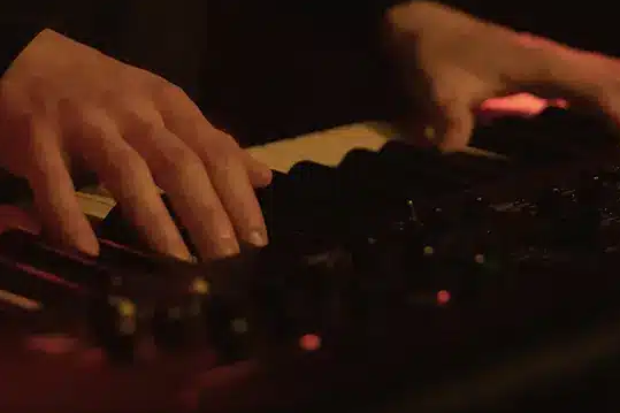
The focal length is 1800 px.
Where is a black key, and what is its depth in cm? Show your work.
Pixel: (441, 167)
Edges: (379, 157), (504, 173)
Size in pixels = √((504 − 379)² + (173 − 157)²) = 126 px
Physical size ≈ 8.3 cm
Distance = focal length × physical size / size in pixels = 1800 × 8.3 / 126 = 118.6 cm
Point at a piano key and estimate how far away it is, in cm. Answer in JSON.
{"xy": [12, 275], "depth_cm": 95.9}
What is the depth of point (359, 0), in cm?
158.3
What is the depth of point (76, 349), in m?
0.835
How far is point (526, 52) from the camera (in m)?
1.440
